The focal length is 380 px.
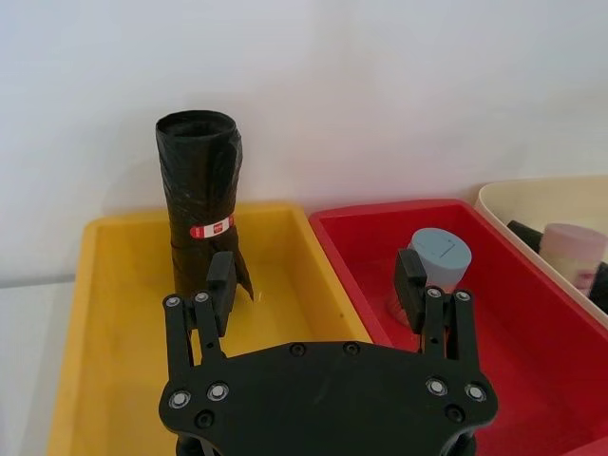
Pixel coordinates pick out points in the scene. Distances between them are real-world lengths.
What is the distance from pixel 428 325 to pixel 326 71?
216 mm

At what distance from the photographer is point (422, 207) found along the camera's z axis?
1.290 ft

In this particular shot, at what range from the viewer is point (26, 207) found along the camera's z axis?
0.305m

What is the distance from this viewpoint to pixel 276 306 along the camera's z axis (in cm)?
35.4

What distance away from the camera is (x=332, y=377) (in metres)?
0.112

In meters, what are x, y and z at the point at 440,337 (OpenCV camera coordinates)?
(0.051, 0.040, 0.137)

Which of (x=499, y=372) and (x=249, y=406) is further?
(x=499, y=372)

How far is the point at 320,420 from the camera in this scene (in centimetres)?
10.2

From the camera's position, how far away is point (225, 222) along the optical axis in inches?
10.96

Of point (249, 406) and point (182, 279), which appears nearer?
point (249, 406)

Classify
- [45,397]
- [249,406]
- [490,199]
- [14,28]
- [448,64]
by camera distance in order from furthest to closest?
[490,199]
[448,64]
[45,397]
[14,28]
[249,406]

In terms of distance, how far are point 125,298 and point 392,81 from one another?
0.299 metres

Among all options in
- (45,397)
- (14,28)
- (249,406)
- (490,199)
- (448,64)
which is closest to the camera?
(249,406)

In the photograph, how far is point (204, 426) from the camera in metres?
0.104

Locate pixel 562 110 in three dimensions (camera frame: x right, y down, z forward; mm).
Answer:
(277, -126, 394)

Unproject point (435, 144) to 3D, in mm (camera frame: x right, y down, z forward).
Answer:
(130, -83, 365)

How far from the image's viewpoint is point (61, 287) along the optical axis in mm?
346

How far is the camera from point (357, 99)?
0.308 meters

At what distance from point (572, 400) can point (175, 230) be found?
352 mm

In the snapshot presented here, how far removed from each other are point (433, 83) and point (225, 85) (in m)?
0.178

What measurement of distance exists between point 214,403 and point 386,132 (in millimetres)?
284

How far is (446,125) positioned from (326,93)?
0.433ft

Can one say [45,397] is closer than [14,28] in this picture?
No
